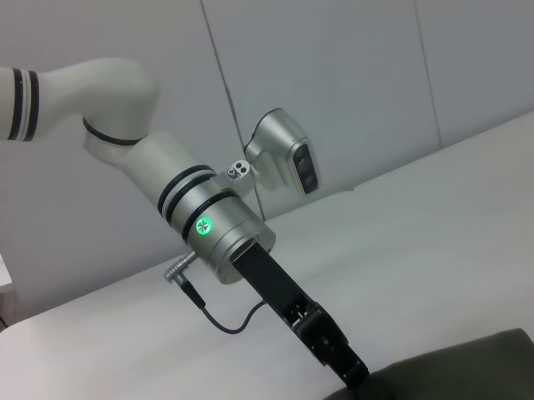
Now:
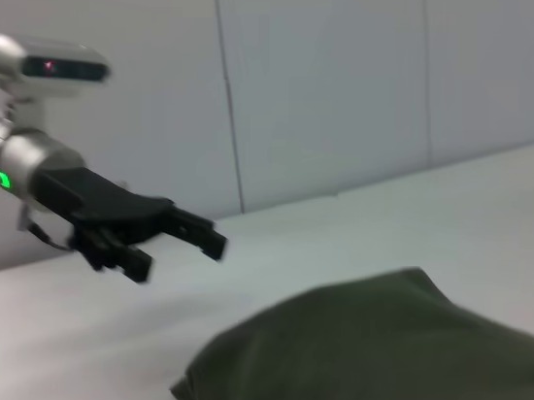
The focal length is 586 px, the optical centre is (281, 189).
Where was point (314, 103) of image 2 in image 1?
[318, 103]
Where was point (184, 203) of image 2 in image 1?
hidden
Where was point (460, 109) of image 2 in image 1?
[465, 84]
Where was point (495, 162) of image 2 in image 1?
[505, 134]
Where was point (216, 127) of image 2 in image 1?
[228, 142]
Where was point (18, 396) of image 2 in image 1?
out of view
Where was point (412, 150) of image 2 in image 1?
[422, 131]
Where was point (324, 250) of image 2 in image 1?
[342, 255]
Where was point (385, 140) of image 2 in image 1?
[394, 126]
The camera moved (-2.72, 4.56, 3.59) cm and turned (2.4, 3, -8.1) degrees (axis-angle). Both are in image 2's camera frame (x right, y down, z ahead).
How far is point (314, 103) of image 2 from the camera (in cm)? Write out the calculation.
Match in image 1: (318, 103)
Lens distortion: small
Without the rotation = (318, 103) rotated by (-2.4, -3, 8.1) degrees = (297, 132)
Shift in y = 132 - 103 = 29 px
Pixels from centre = 132 - 189 = -57 px
Depth = (focal length × move down - pixels from centre × move ahead) / shift = (586 × 4.56 - (-57) × 3.59) / 29 = (2672.16 - (-204.63)) / 29 = 2876.79 / 29 = 99.2 cm
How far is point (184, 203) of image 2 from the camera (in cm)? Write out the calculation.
Match in image 1: hidden, so can't triangulate
Depth by eye ≈ 94.1 cm
